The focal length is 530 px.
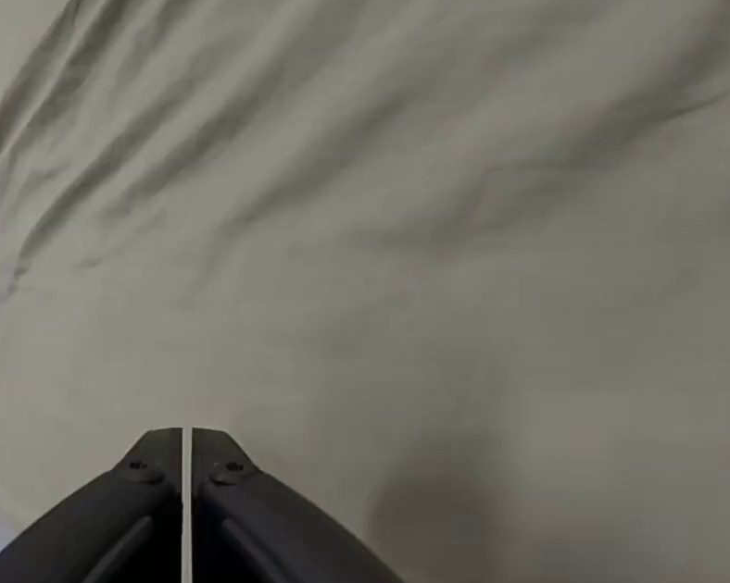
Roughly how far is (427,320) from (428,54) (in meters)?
0.08

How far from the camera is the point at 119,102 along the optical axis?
211 mm

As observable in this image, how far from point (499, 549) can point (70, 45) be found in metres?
0.30

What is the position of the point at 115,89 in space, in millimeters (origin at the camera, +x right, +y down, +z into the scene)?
(-114, -96, 215)

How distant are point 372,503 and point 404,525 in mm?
11

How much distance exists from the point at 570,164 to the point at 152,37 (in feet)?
0.61

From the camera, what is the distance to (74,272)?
8.43 inches

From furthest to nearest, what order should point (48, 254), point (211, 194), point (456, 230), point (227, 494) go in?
point (48, 254)
point (211, 194)
point (456, 230)
point (227, 494)

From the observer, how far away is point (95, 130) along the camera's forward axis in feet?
0.71

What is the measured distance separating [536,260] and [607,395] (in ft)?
0.12

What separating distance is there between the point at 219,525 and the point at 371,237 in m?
0.09

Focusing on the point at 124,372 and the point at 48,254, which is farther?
the point at 48,254

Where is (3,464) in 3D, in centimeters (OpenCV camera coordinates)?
(-18.2, 10.1, 22.6)

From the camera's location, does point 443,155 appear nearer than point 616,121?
No

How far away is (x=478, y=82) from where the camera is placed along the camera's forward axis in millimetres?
141

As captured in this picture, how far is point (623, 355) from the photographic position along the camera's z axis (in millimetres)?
119

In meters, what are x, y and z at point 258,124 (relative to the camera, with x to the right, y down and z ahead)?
(-0.035, -0.058, 0.174)

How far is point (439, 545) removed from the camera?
0.13 m

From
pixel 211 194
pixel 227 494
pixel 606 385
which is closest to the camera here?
pixel 227 494

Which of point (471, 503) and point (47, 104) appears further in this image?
point (47, 104)

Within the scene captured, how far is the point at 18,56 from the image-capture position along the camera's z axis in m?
0.28

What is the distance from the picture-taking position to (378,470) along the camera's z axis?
143 millimetres

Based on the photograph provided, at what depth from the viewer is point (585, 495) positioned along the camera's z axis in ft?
0.39
